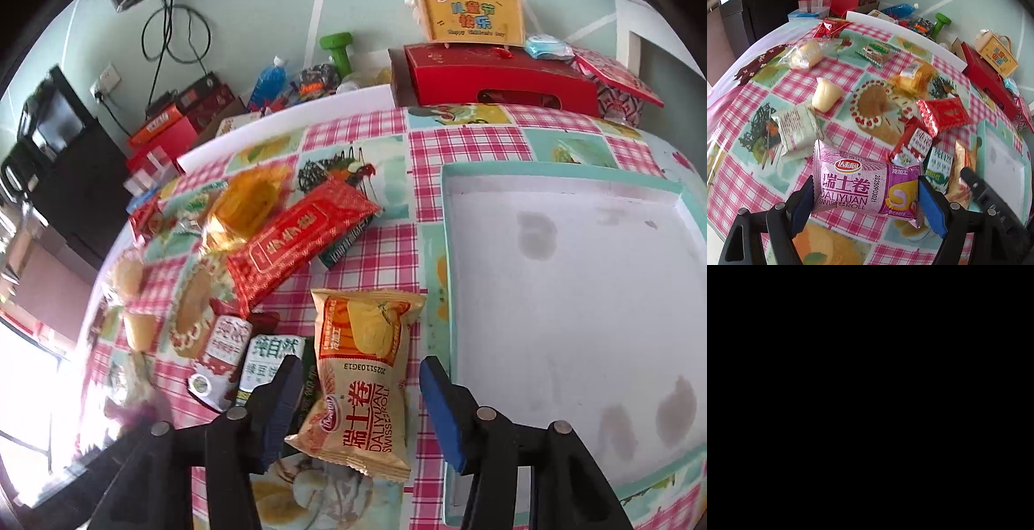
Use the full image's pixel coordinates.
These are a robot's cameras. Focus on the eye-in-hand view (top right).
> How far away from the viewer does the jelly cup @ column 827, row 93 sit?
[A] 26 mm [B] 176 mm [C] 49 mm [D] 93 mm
[B] 176 mm
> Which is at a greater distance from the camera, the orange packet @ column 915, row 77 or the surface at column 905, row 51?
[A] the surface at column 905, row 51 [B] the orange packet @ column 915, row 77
[A] the surface at column 905, row 51
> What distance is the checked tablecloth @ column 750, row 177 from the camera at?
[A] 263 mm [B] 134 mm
[B] 134 mm
